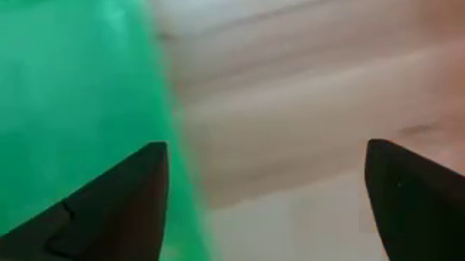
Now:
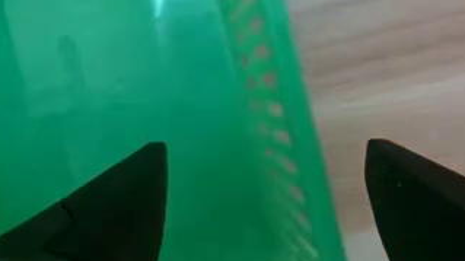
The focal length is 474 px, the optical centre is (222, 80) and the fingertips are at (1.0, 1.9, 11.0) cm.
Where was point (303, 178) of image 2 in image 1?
[175, 169]
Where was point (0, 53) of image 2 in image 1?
out of view
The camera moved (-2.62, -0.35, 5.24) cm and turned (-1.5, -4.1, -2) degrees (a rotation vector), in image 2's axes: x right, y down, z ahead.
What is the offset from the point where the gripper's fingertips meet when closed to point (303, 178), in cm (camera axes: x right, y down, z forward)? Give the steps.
In image 1: (175, 169)
Lens distortion: small
With the camera's turn undone = (175, 169) rotated by (1.5, 4.1, 2) degrees = (206, 155)
Disparity in x = 206 - 303 = -97 px
Pixels from centre = 206 - 222 = -16 px
Depth = (focal length × move right - pixels from centre × move ahead) / disparity = (474 × (-2.62) - (-16) × 5.24) / (-97) = (-1241.88 - (-83.84)) / (-97) = -1158.04 / (-97) = 11.9 cm
Right of the camera = (x - centre x) × depth / focal length = (303 - 222) × 11.9 / 474 = 2.0 cm
Down from the camera = (y - centre y) × depth / focal length = (178 - 80) × 11.9 / 474 = 2.5 cm
From the fingertips = (right, down, depth) - fingertips = (2.0, 2.5, 11.9) - (1.0, 1.9, 11.0) = (1.0, 0.6, 0.9) cm
If I closed now, would that point be between the fingertips? maybe
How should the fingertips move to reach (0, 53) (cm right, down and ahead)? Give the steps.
In image 1: out of view, so can't triangulate
Depth by eye ≈ 17.8 cm
Right of the camera = (x - centre x) × depth / focal length = (0 - 222) × 17.8 / 474 = -8.3 cm
Down from the camera = (y - centre y) × depth / focal length = (53 - 80) × 17.8 / 474 = -1.0 cm
From the fingertips = (right, down, depth) - fingertips = (-8.3, -1.0, 17.8) - (1.0, 1.9, 11.0) = (-9.3, -2.9, 6.8) cm
If I closed now, would that point be between the fingertips? no
